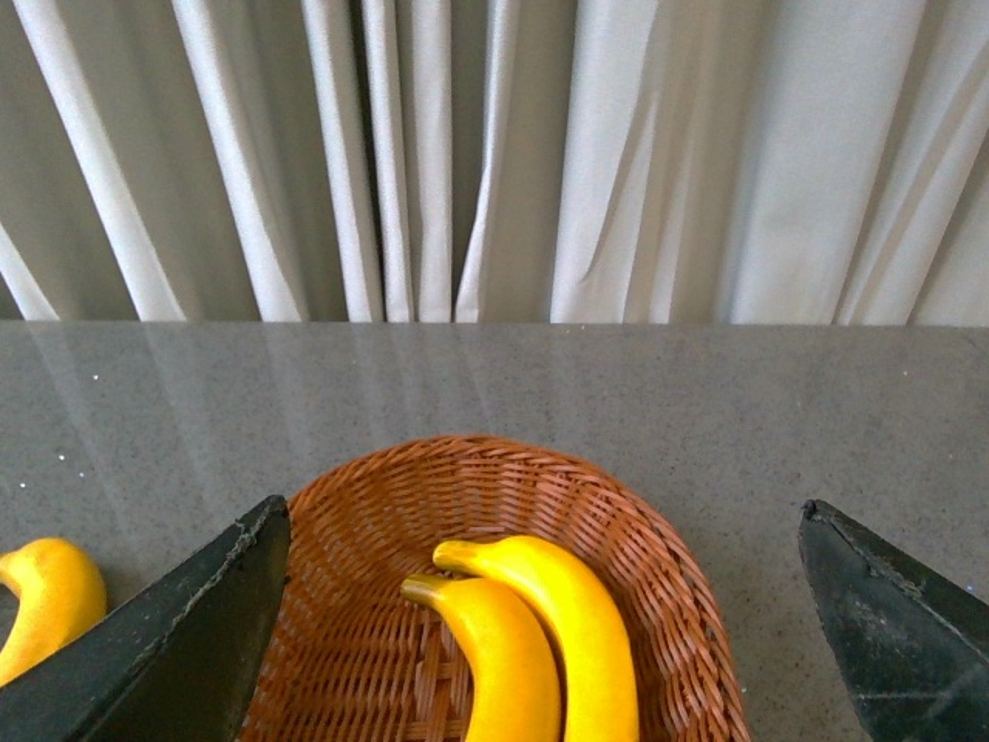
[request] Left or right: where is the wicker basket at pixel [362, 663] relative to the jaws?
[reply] left
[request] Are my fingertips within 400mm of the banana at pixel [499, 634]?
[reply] yes
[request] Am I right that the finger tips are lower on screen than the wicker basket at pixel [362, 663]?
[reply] no
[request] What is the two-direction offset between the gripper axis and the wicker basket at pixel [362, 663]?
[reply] left 8cm, down 21cm
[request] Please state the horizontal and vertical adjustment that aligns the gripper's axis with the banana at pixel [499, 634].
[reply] left 1cm, down 18cm
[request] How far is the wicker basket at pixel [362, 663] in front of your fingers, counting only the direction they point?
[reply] around 12cm
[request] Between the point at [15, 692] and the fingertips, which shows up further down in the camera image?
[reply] the point at [15, 692]
